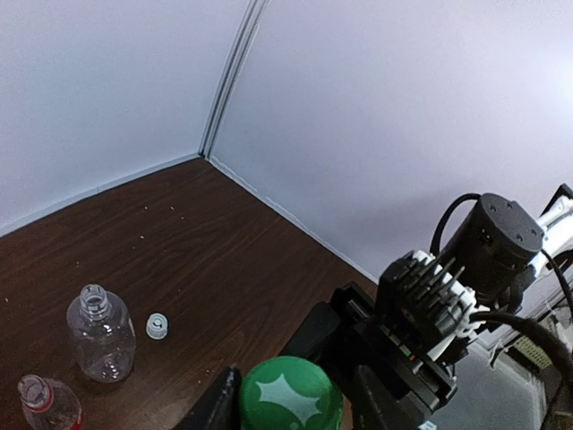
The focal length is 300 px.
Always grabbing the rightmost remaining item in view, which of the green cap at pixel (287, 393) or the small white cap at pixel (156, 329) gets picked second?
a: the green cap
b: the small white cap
b
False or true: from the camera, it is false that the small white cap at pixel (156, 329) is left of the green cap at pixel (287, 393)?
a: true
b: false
b
